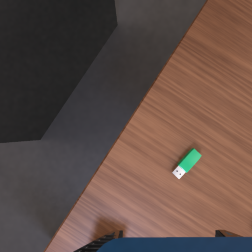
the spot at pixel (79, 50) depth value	0.702 metres.
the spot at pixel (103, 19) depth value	0.726 metres.
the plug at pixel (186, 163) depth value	0.243 metres.
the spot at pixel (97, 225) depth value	0.252 metres.
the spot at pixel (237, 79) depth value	0.254 metres.
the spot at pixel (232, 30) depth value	0.256 metres.
